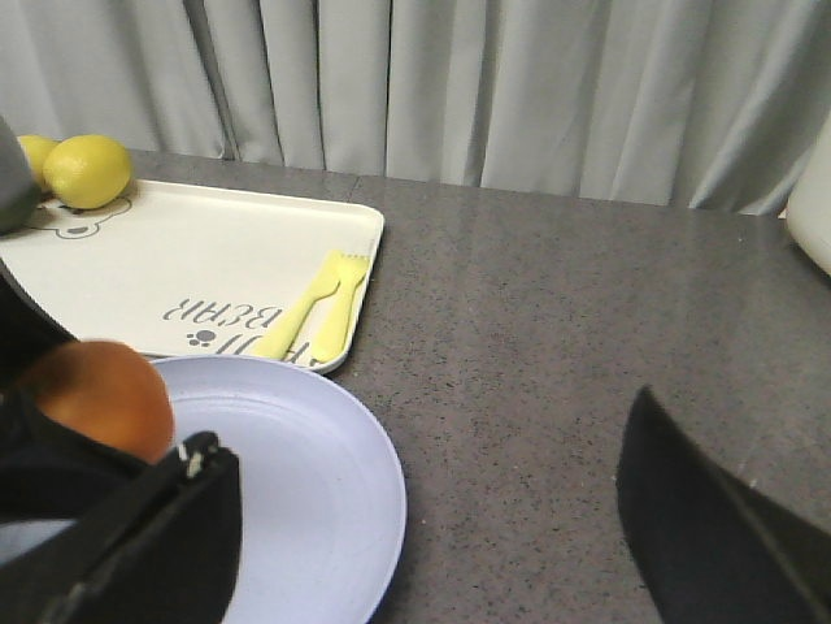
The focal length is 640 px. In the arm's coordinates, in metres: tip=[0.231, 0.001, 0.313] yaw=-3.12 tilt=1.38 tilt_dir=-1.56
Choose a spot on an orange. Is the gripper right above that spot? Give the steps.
Orange: pixel (96, 386)
Spot straight below the gripper: below the picture
Error right in the picture ≈ -0.113 m
Error up in the picture ≈ 0.095 m
Picture right, in the arm's axes = (cos(yaw), sin(yaw)) = (cos(-3.12), sin(-3.12)) = (-1.000, -0.022)
Picture up, in the arm's axes = (-sin(yaw), cos(yaw)) = (0.022, -1.000)
Move = error right × picture right + error up × picture up = -0.113 × (-1.000, -0.022) + 0.095 × (0.022, -1.000) = (0.115, -0.093) m
New position = tip + move = (0.231, 0.001) + (0.115, -0.093) = (0.346, -0.092) m
Distance to move = √(0.115² + (-0.093)²) = 0.148 m
Lined up (within 0.02 m)? 0.148 ≥ 0.02, so no
